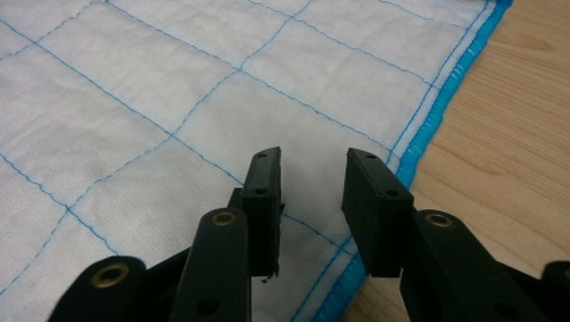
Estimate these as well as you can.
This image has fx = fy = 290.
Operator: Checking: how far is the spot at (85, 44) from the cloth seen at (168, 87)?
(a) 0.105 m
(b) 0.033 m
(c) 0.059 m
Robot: (c) 0.059 m
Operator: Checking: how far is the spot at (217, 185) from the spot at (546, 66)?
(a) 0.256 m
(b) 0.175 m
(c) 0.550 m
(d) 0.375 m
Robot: (b) 0.175 m
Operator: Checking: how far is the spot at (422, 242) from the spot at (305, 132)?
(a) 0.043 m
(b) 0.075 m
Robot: (b) 0.075 m
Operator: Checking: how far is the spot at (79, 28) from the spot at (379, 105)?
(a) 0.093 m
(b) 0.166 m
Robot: (b) 0.166 m
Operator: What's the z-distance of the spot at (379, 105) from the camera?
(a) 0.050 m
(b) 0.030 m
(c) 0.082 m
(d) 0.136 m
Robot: (d) 0.136 m
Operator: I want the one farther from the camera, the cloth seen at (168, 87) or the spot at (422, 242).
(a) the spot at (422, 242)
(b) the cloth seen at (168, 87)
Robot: (b) the cloth seen at (168, 87)
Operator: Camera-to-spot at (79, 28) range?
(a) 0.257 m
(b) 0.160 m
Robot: (b) 0.160 m
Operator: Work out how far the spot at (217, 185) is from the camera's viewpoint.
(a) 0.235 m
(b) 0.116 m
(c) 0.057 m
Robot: (b) 0.116 m
